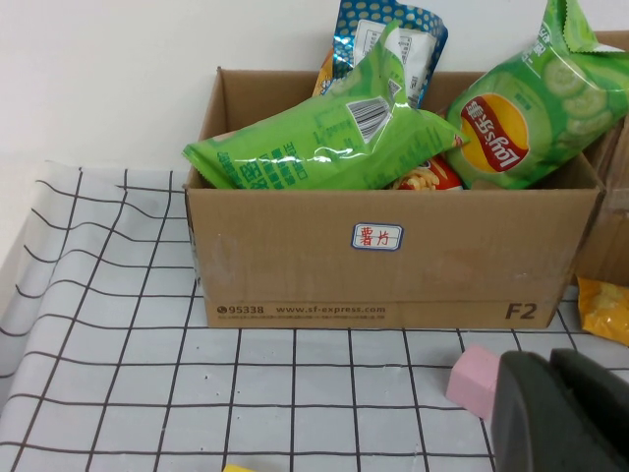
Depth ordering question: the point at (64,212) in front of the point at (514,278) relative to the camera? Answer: no
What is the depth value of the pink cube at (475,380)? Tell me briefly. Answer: Close to 17.6 in.
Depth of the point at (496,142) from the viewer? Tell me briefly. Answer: About 18.8 in from the camera.
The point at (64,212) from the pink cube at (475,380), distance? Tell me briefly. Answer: The distance is about 17.4 in.
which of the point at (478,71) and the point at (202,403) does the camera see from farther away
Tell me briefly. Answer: The point at (478,71) lies farther out.
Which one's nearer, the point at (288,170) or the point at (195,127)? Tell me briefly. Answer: The point at (288,170) is closest.
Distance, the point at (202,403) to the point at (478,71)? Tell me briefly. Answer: roughly 16.7 in
